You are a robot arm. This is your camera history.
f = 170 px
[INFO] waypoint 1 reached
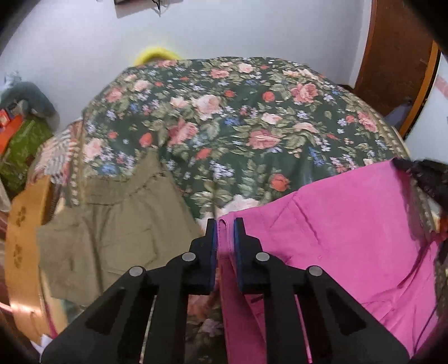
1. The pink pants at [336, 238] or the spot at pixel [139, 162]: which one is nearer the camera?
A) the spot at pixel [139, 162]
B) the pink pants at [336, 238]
B) the pink pants at [336, 238]
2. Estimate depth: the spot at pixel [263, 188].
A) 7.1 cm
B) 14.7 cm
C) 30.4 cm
B) 14.7 cm
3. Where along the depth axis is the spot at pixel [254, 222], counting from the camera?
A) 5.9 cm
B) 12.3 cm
B) 12.3 cm
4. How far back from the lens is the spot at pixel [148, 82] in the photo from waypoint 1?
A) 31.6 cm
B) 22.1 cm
A) 31.6 cm
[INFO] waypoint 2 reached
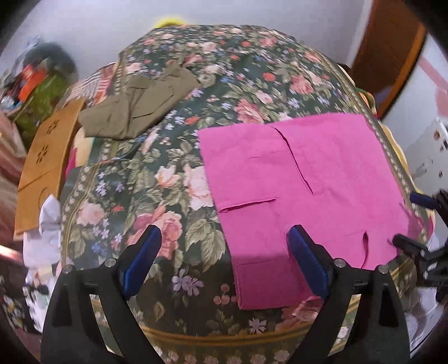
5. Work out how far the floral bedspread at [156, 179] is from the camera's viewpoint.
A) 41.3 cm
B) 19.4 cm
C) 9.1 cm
B) 19.4 cm
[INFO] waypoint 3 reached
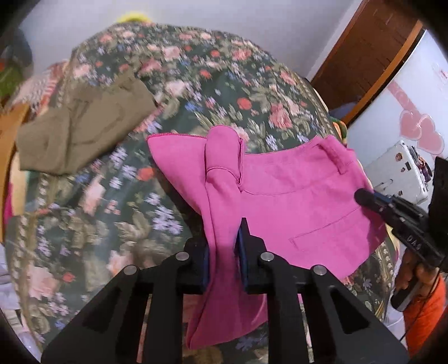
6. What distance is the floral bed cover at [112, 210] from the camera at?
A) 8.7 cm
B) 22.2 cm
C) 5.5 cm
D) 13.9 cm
D) 13.9 cm
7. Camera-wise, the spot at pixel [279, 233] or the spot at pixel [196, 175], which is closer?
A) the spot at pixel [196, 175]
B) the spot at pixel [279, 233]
A) the spot at pixel [196, 175]
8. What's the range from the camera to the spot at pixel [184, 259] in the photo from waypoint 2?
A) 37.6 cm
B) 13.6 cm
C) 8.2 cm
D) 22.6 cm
B) 13.6 cm
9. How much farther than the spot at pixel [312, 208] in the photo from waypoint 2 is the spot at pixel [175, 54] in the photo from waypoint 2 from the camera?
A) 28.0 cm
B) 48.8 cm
A) 28.0 cm
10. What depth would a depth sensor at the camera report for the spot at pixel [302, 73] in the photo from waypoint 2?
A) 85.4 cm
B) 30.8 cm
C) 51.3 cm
B) 30.8 cm
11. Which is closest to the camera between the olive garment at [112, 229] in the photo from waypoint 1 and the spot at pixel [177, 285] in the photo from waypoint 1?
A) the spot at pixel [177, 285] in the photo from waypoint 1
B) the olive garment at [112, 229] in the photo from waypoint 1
A) the spot at pixel [177, 285] in the photo from waypoint 1
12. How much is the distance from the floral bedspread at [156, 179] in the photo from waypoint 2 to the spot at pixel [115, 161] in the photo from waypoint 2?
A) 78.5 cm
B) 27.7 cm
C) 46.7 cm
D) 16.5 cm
D) 16.5 cm
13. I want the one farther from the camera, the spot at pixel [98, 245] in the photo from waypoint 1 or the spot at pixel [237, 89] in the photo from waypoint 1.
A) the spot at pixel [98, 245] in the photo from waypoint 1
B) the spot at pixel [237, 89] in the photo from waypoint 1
B) the spot at pixel [237, 89] in the photo from waypoint 1
